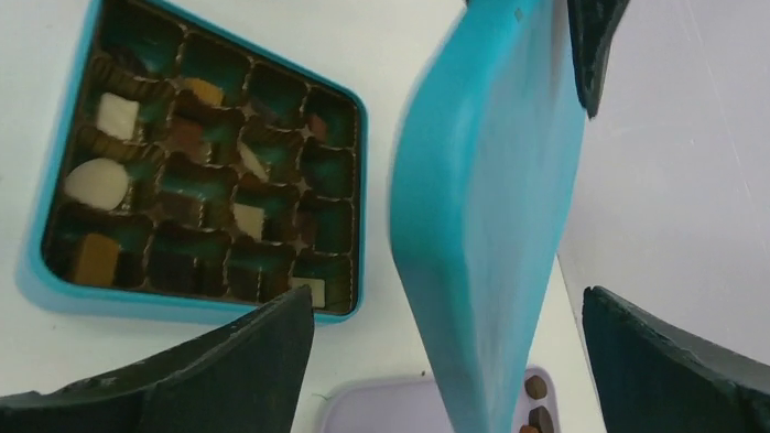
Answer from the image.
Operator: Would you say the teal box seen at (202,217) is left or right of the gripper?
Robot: Left
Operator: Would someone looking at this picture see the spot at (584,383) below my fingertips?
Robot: Yes
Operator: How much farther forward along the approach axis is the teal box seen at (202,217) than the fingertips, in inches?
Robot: 4.7 inches
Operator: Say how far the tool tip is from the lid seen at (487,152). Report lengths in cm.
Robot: 7.2 centimeters
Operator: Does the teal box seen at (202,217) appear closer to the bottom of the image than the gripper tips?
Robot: No
